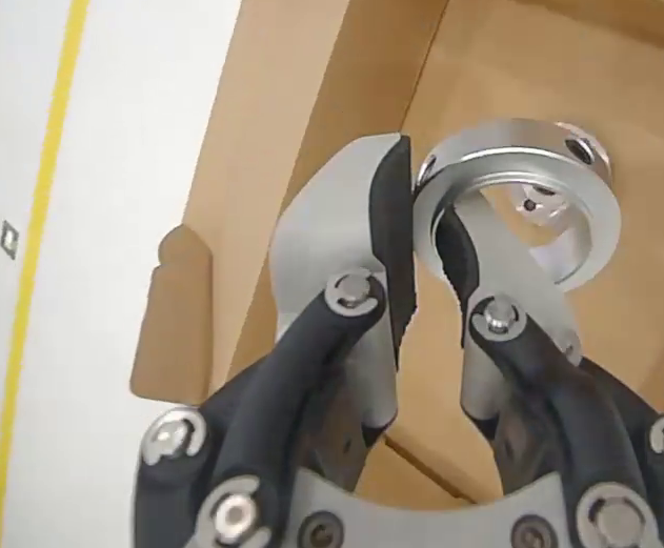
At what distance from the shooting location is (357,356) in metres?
0.088

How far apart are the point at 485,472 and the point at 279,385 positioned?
26.6cm

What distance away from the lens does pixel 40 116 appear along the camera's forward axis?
1.885 metres

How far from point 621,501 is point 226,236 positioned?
39.9 centimetres

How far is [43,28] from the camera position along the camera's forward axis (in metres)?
1.785

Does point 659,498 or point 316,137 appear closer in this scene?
point 659,498

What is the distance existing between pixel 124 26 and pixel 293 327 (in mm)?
1751

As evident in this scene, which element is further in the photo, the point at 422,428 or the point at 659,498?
the point at 422,428

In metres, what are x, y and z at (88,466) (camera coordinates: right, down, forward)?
(-0.850, 0.671, 2.056)

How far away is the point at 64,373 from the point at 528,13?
215.2cm

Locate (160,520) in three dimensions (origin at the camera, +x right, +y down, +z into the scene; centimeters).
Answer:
(-2.3, 3.3, 7.9)

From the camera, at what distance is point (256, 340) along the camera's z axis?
33.6 centimetres

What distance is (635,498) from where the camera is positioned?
0.063m

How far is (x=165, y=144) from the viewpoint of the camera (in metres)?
1.528

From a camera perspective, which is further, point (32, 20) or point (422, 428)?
point (32, 20)

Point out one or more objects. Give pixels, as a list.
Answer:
- silver metal ring [531, 145]

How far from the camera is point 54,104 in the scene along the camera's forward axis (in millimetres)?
1824

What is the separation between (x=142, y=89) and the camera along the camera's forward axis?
154.1 centimetres
